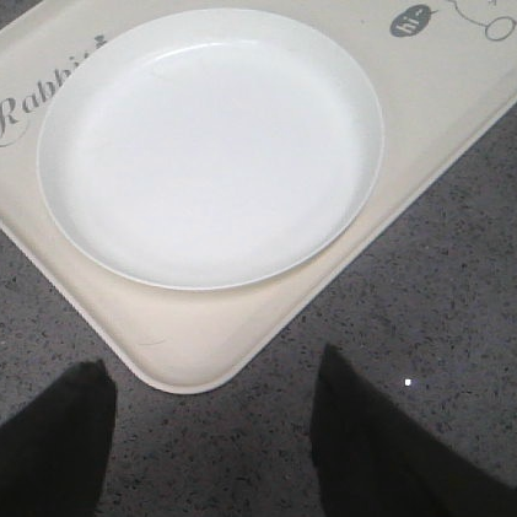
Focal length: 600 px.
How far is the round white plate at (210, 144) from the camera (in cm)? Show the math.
Physical size ≈ 18.5 cm
Edges: (38, 149), (382, 149)
Size in pixels = 382 − 38 = 344 px
Distance = focal length × physical size ÷ size in pixels = 600 × 18.5 ÷ 344 = 32.3 cm
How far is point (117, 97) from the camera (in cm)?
36.0
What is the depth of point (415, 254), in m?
0.300
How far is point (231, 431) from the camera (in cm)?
27.0
